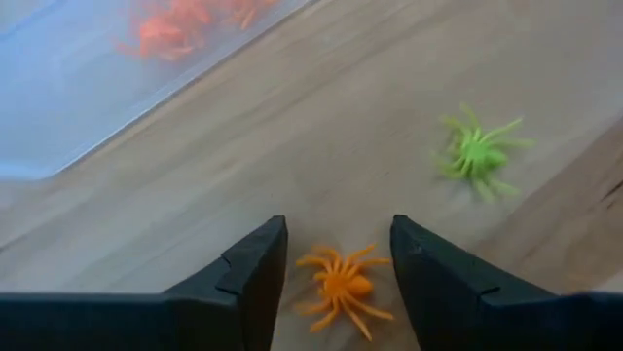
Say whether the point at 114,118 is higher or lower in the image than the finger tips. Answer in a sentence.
The point at 114,118 is higher in the image.
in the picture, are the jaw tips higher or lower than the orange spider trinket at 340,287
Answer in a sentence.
In the picture, the jaw tips appear higher than the orange spider trinket at 340,287.
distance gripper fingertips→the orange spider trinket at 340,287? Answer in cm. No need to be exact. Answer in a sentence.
The gap between the jaw tips and the orange spider trinket at 340,287 is about 2 centimeters.
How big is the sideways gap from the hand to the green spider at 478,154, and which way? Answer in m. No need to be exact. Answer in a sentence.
The lateral offset of the green spider at 478,154 from the gripper fingertips is 0.05 meters right.
